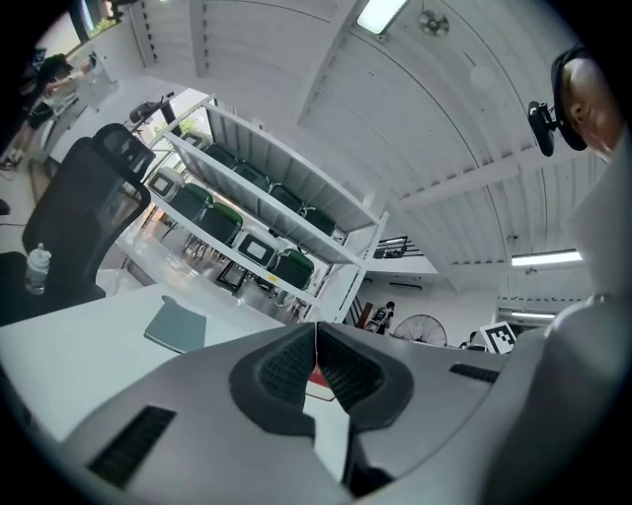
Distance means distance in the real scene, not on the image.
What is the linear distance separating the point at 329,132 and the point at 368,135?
588 millimetres

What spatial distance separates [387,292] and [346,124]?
5872 mm

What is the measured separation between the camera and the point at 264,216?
1.40 metres

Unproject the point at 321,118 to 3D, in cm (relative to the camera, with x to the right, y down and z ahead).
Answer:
(3.9, -183.5, 168.4)

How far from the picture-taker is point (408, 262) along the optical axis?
174.89 inches

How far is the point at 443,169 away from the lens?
1443 mm

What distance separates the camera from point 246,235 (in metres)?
1.03

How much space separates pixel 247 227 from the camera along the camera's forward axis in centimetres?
105.3

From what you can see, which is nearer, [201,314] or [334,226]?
[201,314]

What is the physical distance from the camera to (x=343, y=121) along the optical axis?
5.282ft

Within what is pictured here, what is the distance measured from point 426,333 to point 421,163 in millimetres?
2397

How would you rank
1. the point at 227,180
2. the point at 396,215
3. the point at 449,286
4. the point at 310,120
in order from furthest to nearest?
the point at 449,286
the point at 396,215
the point at 310,120
the point at 227,180

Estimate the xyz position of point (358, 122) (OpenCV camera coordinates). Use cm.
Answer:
(51.5, -163.1, 153.0)

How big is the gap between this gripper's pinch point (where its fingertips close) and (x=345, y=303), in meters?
1.16

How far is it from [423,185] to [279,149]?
6.654 ft

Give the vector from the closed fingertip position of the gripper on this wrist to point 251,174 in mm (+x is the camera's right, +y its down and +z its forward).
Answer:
(-544, -661, 946)

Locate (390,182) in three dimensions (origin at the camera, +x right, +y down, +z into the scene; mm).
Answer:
(1153, -1080, 2143)

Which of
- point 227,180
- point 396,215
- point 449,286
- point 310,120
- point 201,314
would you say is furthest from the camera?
point 449,286

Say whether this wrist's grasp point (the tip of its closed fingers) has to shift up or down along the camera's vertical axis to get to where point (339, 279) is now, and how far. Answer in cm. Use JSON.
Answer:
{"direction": "down", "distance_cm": 29.4}

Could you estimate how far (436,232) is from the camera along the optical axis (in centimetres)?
246.1

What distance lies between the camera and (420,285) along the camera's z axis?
471.0cm

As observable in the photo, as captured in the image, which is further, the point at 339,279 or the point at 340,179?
the point at 340,179

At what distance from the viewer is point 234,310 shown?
1097 mm

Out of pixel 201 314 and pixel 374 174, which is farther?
pixel 374 174

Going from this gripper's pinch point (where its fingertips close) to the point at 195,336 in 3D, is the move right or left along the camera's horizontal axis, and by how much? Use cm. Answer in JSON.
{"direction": "left", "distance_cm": 36.0}

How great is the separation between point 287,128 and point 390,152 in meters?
1.51

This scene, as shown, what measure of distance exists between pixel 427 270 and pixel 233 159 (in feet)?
16.03
